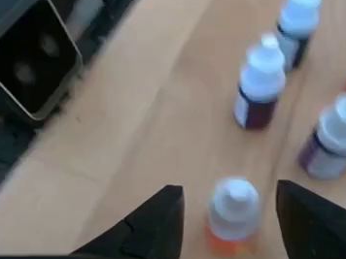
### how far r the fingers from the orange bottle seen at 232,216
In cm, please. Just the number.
2.0

